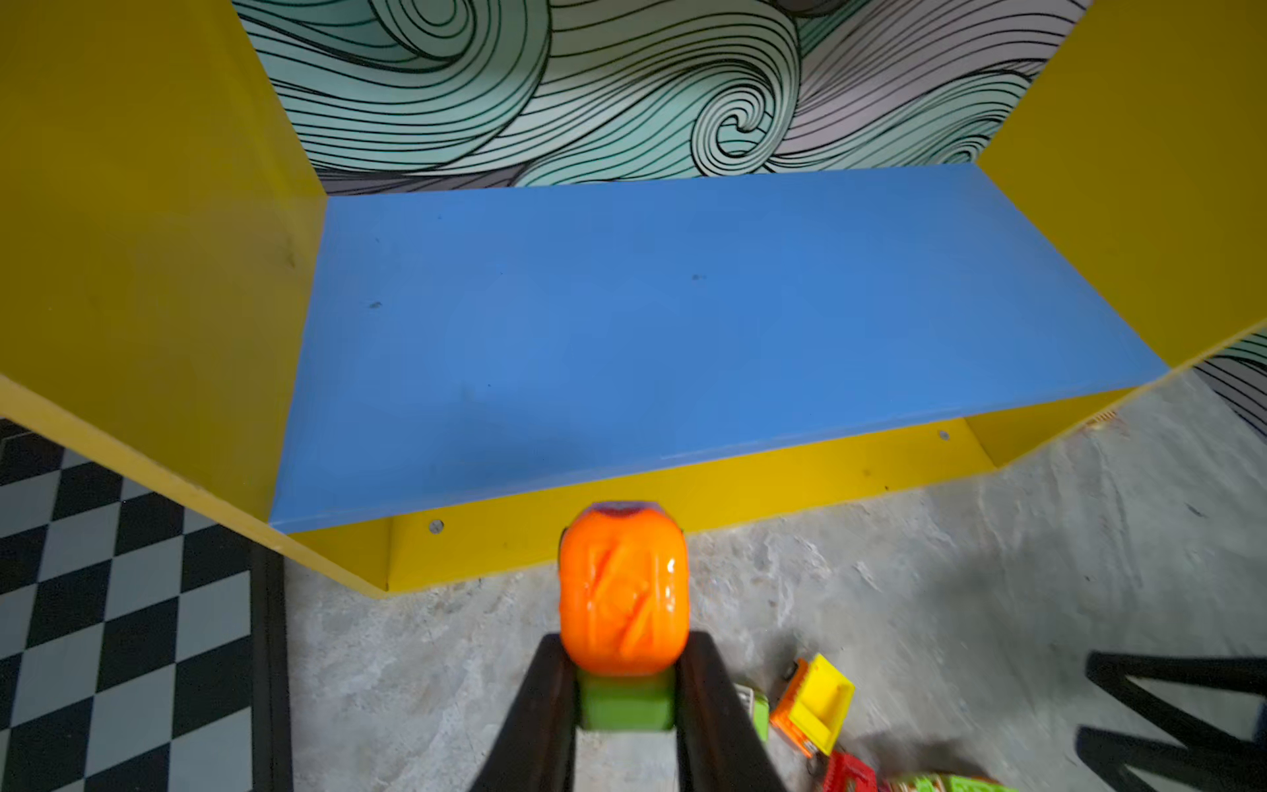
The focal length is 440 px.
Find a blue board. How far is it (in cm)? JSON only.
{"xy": [548, 336], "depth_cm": 23.9}
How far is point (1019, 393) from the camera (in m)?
0.248
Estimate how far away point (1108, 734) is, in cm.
21.2
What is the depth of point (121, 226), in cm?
13.2
